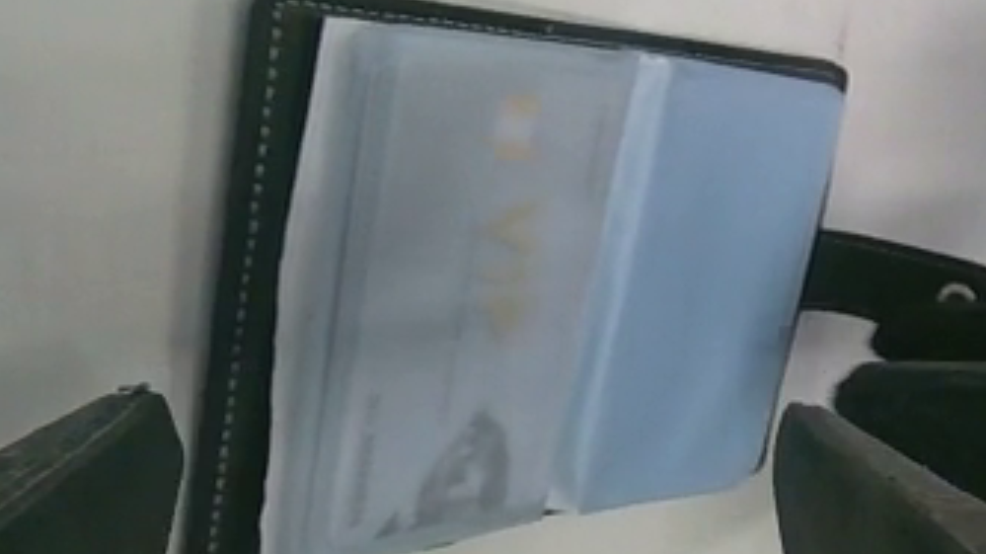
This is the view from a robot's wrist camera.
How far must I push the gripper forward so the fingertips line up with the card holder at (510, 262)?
approximately 6.1 centimeters
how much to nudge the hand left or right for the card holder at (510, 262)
right: 0.8 centimeters
